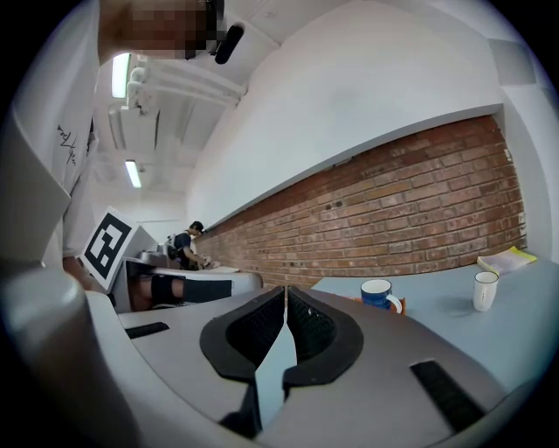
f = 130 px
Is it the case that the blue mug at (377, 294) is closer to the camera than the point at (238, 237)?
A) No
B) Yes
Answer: B
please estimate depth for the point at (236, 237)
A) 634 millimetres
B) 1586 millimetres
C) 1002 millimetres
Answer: B
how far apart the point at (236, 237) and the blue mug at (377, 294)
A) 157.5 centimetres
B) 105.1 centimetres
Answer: A
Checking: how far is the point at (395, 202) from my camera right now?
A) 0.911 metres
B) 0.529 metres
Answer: B
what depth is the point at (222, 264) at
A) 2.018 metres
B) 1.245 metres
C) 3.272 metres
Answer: A
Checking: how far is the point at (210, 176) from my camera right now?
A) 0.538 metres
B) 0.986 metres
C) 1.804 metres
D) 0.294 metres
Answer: C
